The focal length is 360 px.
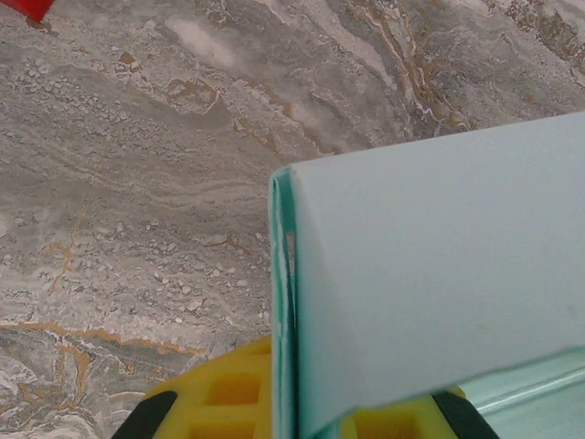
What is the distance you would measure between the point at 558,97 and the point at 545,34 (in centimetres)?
4.2

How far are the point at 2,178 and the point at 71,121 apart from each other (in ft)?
0.112

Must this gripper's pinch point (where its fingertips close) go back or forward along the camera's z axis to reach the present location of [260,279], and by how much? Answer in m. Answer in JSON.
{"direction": "forward", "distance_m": 0.074}

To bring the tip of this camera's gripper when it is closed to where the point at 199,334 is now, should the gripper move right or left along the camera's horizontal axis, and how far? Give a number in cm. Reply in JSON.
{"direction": "left", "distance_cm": 4.4}

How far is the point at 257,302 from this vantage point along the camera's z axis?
0.546 ft

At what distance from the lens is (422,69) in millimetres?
200

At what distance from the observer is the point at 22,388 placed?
137mm

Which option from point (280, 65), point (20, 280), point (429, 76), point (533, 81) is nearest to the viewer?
point (20, 280)

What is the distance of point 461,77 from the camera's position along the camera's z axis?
0.208 m

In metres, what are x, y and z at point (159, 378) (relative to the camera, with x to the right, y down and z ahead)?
(-0.059, 0.067, 0.152)

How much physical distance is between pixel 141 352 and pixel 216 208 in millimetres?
69

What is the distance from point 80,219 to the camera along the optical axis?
5.74 inches

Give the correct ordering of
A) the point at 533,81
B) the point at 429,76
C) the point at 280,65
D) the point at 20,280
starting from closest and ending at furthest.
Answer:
the point at 20,280 < the point at 280,65 < the point at 429,76 < the point at 533,81

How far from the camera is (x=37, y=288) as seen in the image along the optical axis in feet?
0.460

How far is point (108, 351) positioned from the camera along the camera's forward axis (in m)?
0.147

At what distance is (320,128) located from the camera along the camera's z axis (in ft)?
0.589

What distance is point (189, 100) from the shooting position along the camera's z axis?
161 mm

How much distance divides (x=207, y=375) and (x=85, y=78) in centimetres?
13.9

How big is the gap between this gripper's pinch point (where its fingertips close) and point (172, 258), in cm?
8.6

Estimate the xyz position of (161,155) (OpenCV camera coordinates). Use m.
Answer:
(-0.059, -0.028, 0.156)

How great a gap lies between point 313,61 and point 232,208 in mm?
85

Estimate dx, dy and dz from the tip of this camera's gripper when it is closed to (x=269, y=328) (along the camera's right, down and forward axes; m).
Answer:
(-0.014, 0.016, 0.075)

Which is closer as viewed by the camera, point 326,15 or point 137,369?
point 137,369

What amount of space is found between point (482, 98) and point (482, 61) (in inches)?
0.89

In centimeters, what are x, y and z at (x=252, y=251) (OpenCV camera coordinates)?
(-2.0, 1.4, 16.7)
